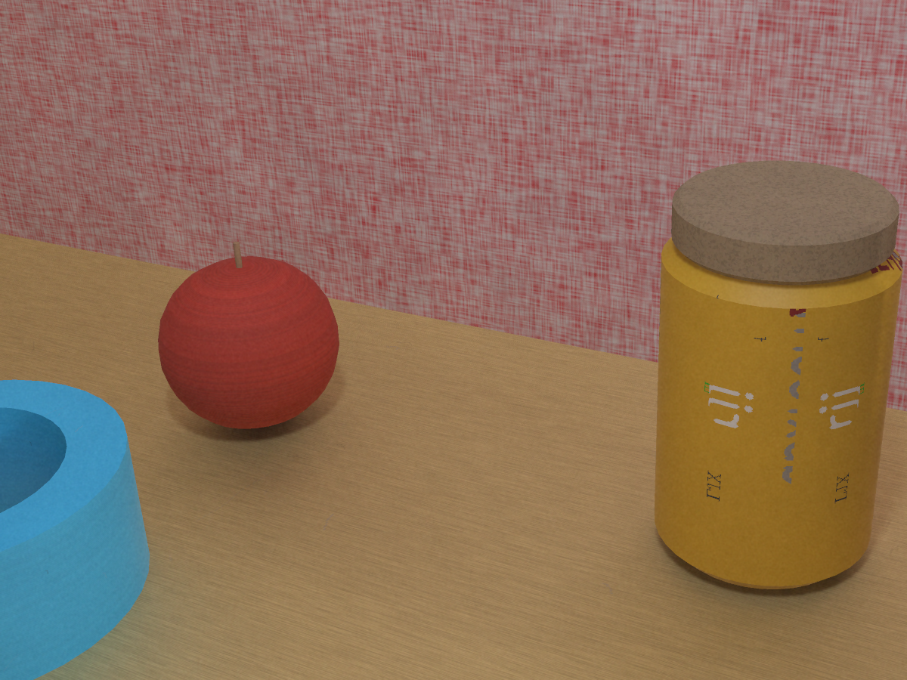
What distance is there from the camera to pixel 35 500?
39.9cm

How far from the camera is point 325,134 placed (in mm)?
794

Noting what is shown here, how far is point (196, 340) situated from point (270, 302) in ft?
0.102

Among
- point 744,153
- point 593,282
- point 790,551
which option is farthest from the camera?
point 593,282

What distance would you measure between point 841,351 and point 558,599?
0.120m

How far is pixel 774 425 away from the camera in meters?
0.385

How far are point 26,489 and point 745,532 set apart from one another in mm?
251

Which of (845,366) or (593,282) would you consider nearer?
(845,366)

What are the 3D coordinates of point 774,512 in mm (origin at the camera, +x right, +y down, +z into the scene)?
(98, 53, 399)

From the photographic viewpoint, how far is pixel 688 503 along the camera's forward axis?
414 millimetres

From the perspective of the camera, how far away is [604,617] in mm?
411

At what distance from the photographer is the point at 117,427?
0.436 metres

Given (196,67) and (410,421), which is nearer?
(410,421)

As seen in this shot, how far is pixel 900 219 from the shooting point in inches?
25.47

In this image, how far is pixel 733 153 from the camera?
67.4 centimetres

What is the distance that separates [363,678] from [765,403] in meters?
0.145

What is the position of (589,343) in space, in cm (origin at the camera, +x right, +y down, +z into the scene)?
(8.0, 0.2, 76.7)

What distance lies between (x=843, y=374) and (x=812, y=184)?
0.196 ft

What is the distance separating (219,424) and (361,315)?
0.393ft

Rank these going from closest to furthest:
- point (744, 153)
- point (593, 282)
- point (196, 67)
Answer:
point (744, 153)
point (593, 282)
point (196, 67)

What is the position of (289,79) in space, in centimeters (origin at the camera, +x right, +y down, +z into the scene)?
(-9.9, -15.7, 78.9)

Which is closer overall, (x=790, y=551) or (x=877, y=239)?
(x=877, y=239)

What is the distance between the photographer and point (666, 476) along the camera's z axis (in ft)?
1.386
